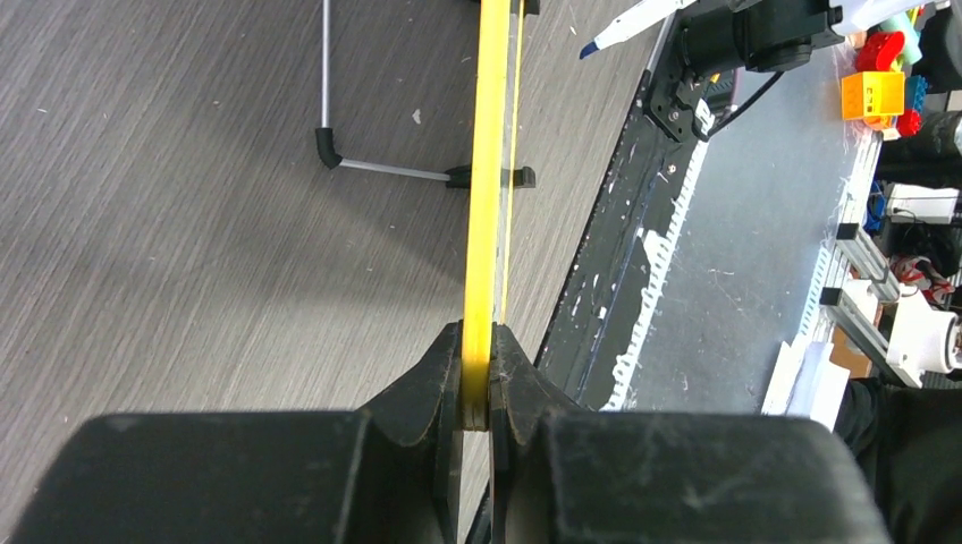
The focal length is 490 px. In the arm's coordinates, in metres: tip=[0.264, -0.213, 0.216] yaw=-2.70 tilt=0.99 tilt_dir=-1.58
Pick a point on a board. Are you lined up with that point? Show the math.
Board: pixel (499, 45)
Where the gripper would land if lowered vertically: (305, 296)
Gap right in the picture ≈ -0.015 m (as if seen from straight overhead; perspective puts the point's pixel right of the landing spot)
Gap up in the picture ≈ 0.070 m
Picture right, in the arm's axes = (cos(yaw), sin(yaw)) = (cos(-2.70), sin(-2.70)) = (-0.904, -0.427)
Picture up, in the arm's axes = (-sin(yaw), cos(yaw)) = (0.427, -0.904)
Move = gap right × picture right + gap up × picture up = -0.015 × (-0.904, -0.427) + 0.070 × (0.427, -0.904) = (0.043, -0.057) m
New position = tip + move = (0.264, -0.213) + (0.043, -0.057) = (0.307, -0.270) m
Length of the move = √(0.043² + (-0.057)²) = 0.071 m
Lined up (within 0.02 m)? 0.071 ≥ 0.02, so no
